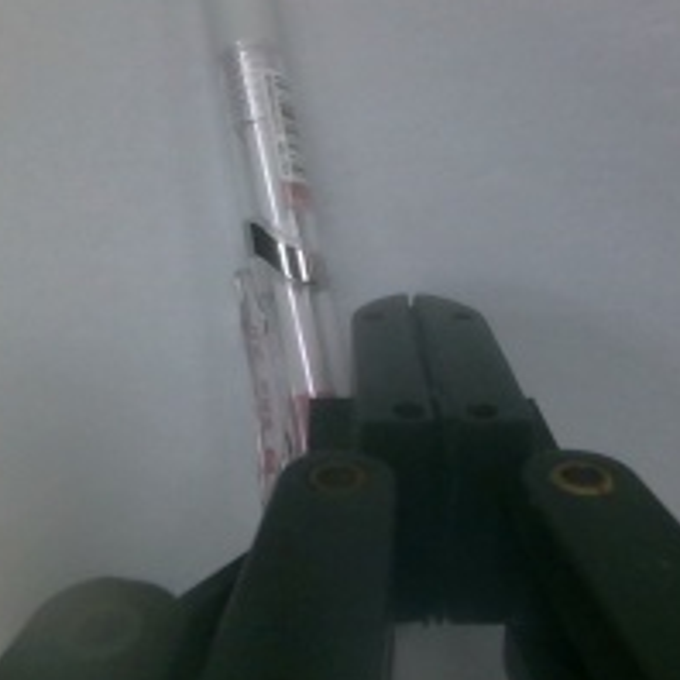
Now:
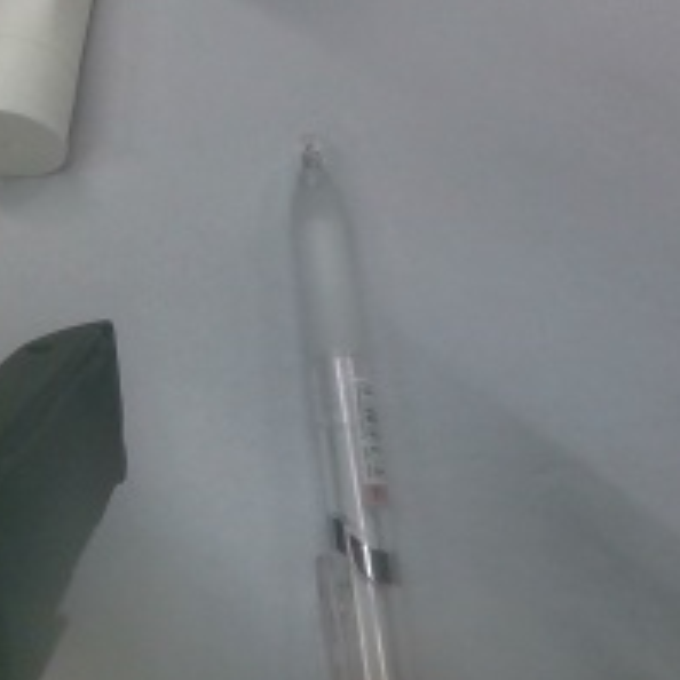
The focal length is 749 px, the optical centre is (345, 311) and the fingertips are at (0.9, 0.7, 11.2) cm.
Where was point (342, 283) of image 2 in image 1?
out of view
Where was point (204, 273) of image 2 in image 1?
out of view
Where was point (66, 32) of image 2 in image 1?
out of view
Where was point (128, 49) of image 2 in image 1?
out of view
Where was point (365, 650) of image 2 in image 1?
[291, 355]
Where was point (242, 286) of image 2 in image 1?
out of view
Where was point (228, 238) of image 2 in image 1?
out of view
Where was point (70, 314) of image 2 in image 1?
out of view
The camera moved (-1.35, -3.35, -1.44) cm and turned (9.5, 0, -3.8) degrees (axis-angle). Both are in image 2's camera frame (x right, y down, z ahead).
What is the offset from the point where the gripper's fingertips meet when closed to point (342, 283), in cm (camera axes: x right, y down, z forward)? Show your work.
Match in image 1: out of view, so can't triangulate
Depth by eye ≈ 15.9 cm
Right of the camera = (x - centre x) * depth / focal length = (342 - 345) * 15.9 / 749 = -0.1 cm
Down from the camera = (y - centre y) * depth / focal length = (283 - 311) * 15.9 / 749 = -0.6 cm
From the fingertips = (right, down, depth) - fingertips = (-0.1, -0.6, 15.9) - (0.9, 0.7, 11.2) = (-1.0, -1.3, 4.7) cm
Between the fingers? no
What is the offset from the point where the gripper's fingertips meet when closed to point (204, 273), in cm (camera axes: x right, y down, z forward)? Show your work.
Match in image 1: out of view, so can't triangulate
Depth by eye ≈ 16.4 cm
Right of the camera = (x - centre x) * depth / focal length = (204 - 345) * 16.4 / 749 = -3.1 cm
Down from the camera = (y - centre y) * depth / focal length = (273 - 311) * 16.4 / 749 = -0.8 cm
From the fingertips = (right, down, depth) - fingertips = (-3.1, -0.8, 16.4) - (0.9, 0.7, 11.2) = (-4.0, -1.5, 5.2) cm
Between the fingers? no
